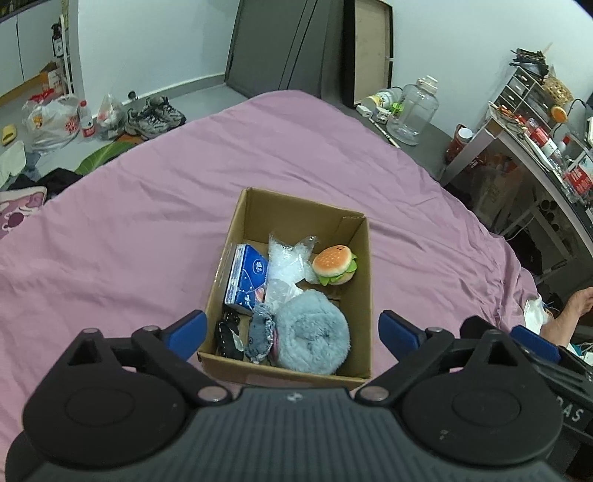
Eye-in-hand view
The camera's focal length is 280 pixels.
### Depth to the open brown cardboard box @ (x=365, y=296), please. Answer in m.
0.271

### Which is closer: the pink bedsheet @ (x=129, y=230), point (x=221, y=95)?
pink bedsheet @ (x=129, y=230)

### Work out how far point (x=225, y=221) is from the camera's viewpoint. Answer in m.
0.393

### Could you estimate how far point (x=337, y=20) is from the camera? Answer in m.
0.593

### Looking at this photo, what's the depth of point (x=333, y=18)? Answer in m.
0.582

### Along the viewing direction, how far away is point (x=272, y=129)? Answer in m.
0.545

### I'd like the distance from the camera to point (x=487, y=265). Answer in m.
0.488

